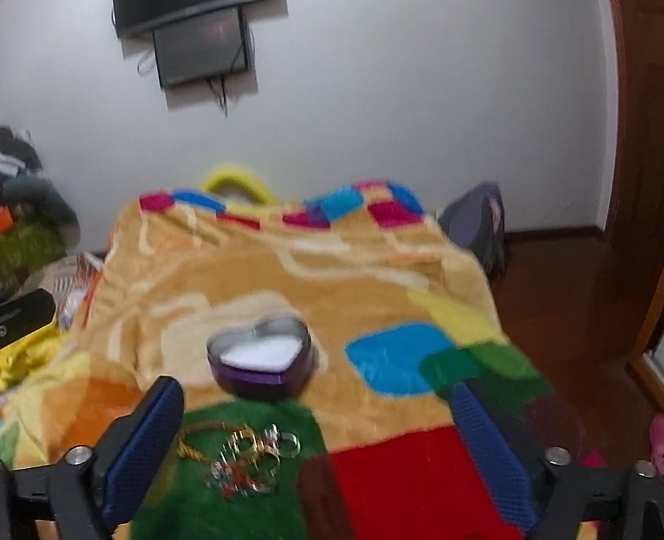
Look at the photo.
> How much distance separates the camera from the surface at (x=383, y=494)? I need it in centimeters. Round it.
I'd estimate 19 centimeters.
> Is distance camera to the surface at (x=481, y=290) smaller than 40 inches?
Yes
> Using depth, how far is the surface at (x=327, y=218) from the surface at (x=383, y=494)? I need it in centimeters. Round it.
roughly 71 centimeters
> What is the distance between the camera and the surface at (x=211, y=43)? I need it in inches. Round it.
I'd say 45 inches.
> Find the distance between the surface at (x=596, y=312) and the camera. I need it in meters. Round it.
It's roughly 1.19 meters from the lens.
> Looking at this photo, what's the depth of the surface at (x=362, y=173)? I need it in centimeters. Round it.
The surface at (x=362, y=173) sits about 153 centimeters away.
